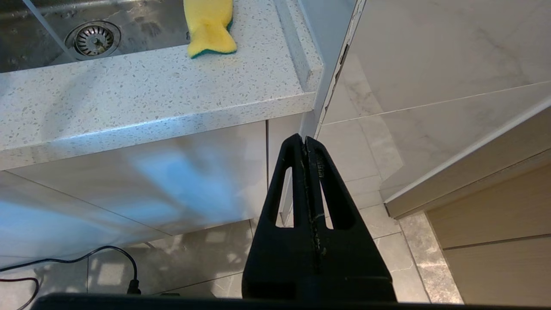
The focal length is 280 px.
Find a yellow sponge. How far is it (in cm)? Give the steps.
Location: (209, 28)
Endpoints: (188, 29), (229, 25)
Span in the image = √((229 - 188)² + (29 - 25)²) = 41 px
Physical span ≈ 4.8 cm
Depth = focal length × physical span / span in the image = 280 × 4.8 / 41 = 32.8 cm
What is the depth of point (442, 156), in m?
0.621
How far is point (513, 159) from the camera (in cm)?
55.6
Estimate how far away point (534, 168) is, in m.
0.564
